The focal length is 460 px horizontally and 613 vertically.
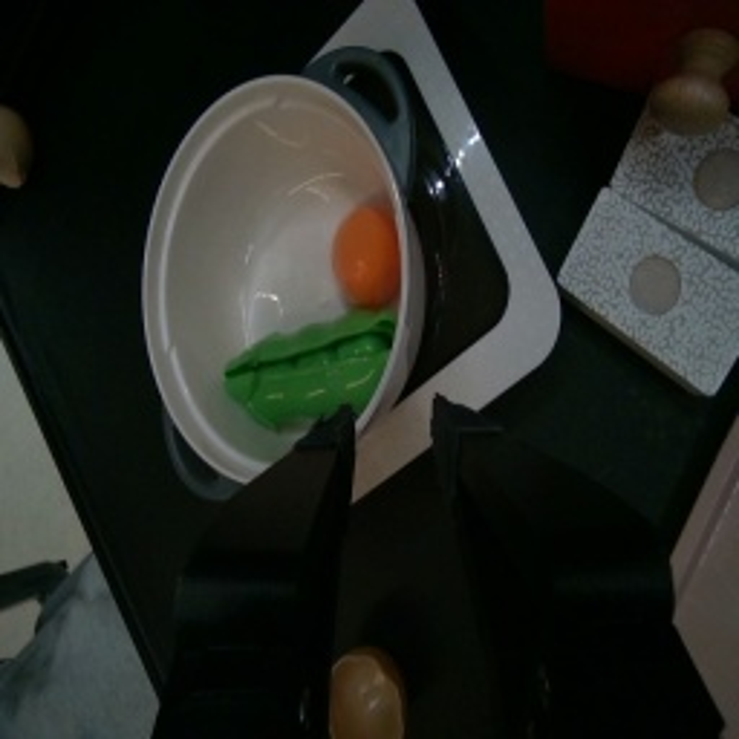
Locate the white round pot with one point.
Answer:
(290,275)

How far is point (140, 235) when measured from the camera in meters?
0.307

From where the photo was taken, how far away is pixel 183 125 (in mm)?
294

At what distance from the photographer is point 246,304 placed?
26.2 centimetres
